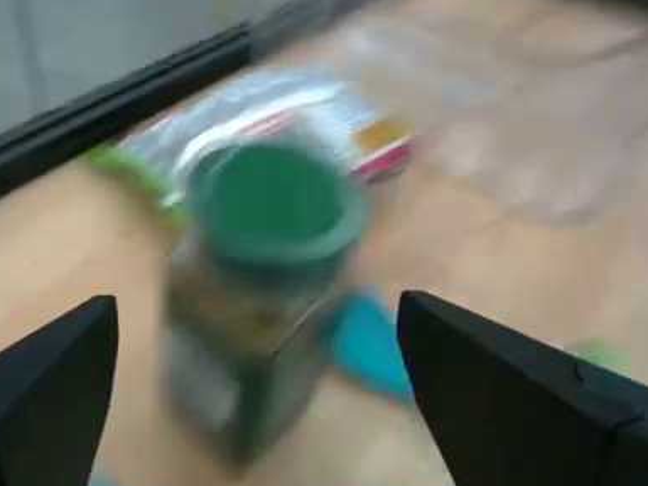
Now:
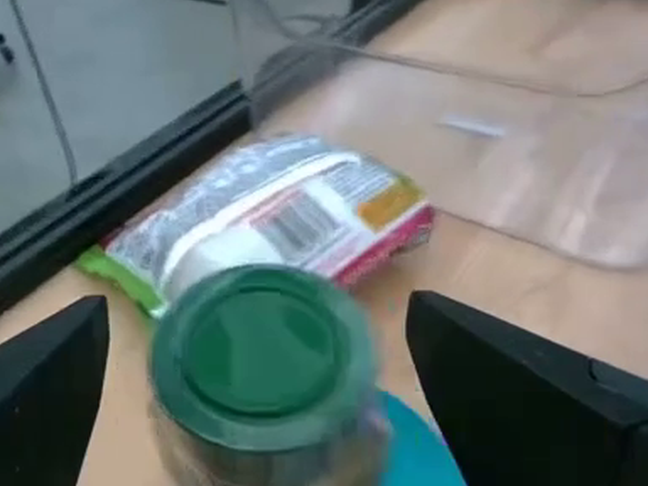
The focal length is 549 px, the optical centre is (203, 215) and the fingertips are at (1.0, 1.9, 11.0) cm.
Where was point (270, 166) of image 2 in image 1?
[275, 91]
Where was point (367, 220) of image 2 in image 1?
[358, 145]
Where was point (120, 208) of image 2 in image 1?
[125, 115]
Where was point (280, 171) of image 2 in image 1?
[285, 95]
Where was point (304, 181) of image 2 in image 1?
[307, 106]
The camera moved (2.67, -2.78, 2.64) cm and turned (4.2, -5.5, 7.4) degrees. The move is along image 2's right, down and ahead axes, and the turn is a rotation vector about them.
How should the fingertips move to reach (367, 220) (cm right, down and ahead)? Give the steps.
Same point in image 1: (358, 145)
Lens distortion: small
With the camera's turn undone = (358, 145) rotated by (-4.2, 5.5, -7.4) degrees = (407, 161)
Parallax in y = 161 - 220 = -59 px
Pixels from centre = 161 - 215 = -54 px
Depth = (focal length * move down - pixels from centre * move ahead) / parallax = (549 * (-2.78) - (-54) * 2.64) / (-59) = (-1526.22 - (-142.56)) / (-59) = -1383.66 / (-59) = 23.5 cm
Right of the camera = (x - centre x) * depth / focal length = (367 - 203) * 23.5 / 549 = 7.0 cm
Down from the camera = (y - centre y) * depth / focal length = (220 - 215) * 23.5 / 549 = 0.2 cm
From the fingertips = (right, down, depth) - fingertips = (7.0, 0.2, 23.5) - (1.0, 1.9, 11.0) = (6.0, -1.7, 12.5) cm
Between the fingers? no
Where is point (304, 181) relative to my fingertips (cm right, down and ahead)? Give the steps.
Same point in image 1: (307, 106)
Lens distortion: small
With the camera's turn undone = (307, 106) rotated by (-4.2, 5.5, -7.4) degrees = (348, 129)
Parallax in y = 129 - 181 = -52 px
Pixels from centre = 129 - 215 = -86 px
Depth = (focal length * move down - pixels from centre * move ahead) / parallax = (549 * (-2.78) - (-86) * 2.64) / (-52) = (-1526.22 - (-227.04)) / (-52) = -1299.18 / (-52) = 25.0 cm
Right of the camera = (x - centre x) * depth / focal length = (304 - 203) * 25.0 / 549 = 4.6 cm
Down from the camera = (y - centre y) * depth / focal length = (181 - 215) * 25.0 / 549 = -1.5 cm
From the fingertips = (right, down, depth) - fingertips = (4.6, -1.5, 25.0) - (1.0, 1.9, 11.0) = (3.6, -3.4, 14.0) cm
Between the fingers? no
